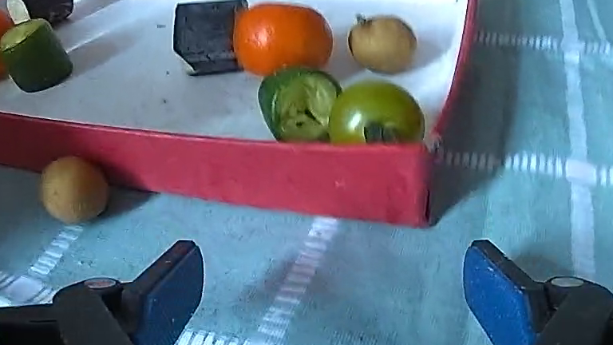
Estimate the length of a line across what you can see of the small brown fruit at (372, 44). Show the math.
Actual span ≈ 3.1 cm
Endpoints: (348, 44), (416, 44)
Span in pixels = 416 - 348 = 68 px
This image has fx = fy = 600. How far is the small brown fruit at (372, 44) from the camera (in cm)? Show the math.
Distance = focal length * actual span / span in pixels = 600 * 3.1 / 68 = 27.4 cm
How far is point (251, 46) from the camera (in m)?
0.263
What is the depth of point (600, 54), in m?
0.291
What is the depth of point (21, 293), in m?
0.179
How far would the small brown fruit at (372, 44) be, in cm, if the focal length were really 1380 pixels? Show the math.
Distance = focal length * actual span / span in pixels = 1380 * 3.1 / 68 = 62.9 cm
